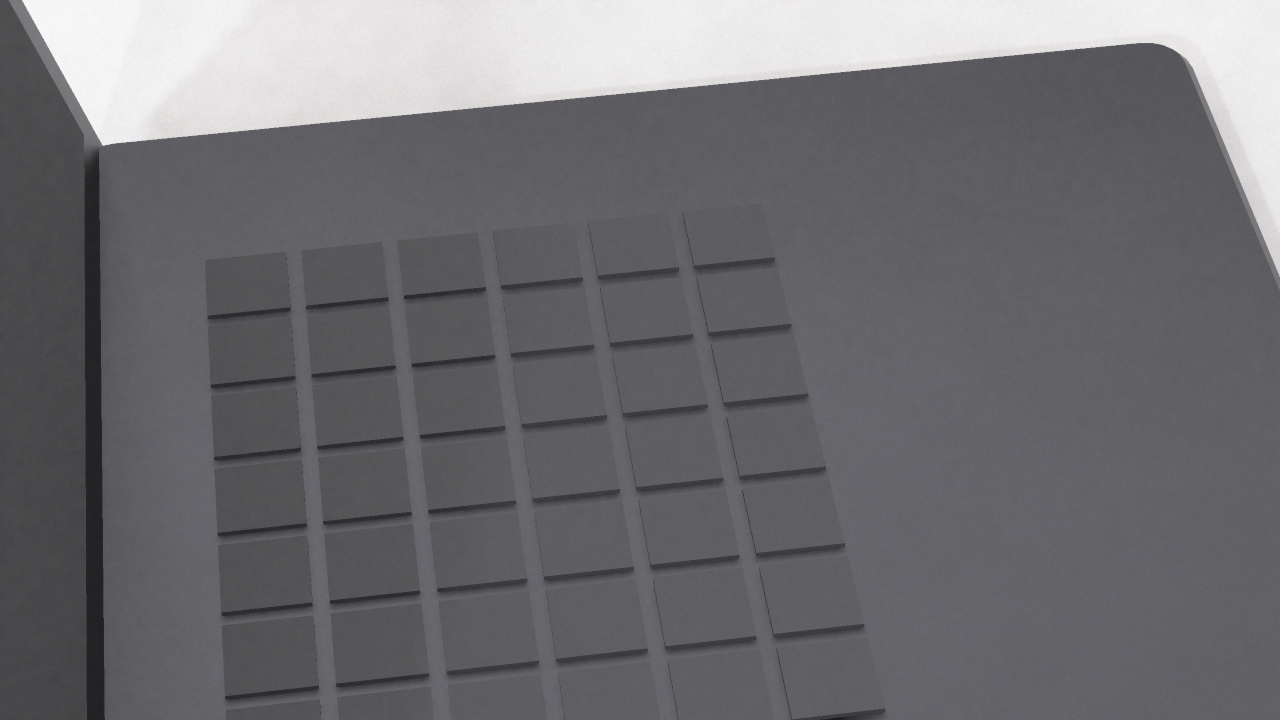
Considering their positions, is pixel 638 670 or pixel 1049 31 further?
pixel 1049 31

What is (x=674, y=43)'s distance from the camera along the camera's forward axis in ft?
2.178

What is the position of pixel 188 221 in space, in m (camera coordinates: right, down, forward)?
(-0.090, -0.028, 0.607)

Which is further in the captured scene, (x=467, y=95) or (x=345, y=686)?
(x=467, y=95)

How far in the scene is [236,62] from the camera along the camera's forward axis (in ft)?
2.171

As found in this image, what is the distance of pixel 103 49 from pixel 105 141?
1.23 inches

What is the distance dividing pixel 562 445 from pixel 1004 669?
0.094 metres

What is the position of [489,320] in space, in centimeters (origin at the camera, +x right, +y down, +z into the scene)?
(-2.9, -0.8, 58.4)

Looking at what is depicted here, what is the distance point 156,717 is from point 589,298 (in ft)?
0.412

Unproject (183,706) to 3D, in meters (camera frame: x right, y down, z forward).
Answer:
(-0.078, 0.059, 0.519)

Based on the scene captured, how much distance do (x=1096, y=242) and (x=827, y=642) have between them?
0.118m

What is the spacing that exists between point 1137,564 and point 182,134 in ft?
0.754

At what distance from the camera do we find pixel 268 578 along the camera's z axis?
0.538 meters

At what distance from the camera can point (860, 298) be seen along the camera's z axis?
0.588 meters

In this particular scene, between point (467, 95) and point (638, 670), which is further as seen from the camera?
point (467, 95)

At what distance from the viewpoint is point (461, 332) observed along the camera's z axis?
582mm

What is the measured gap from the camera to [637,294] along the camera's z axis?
588mm

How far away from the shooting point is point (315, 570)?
1.772ft

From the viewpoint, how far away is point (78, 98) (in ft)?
2.145

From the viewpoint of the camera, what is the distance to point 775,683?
1.707 ft

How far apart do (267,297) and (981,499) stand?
14.5 cm
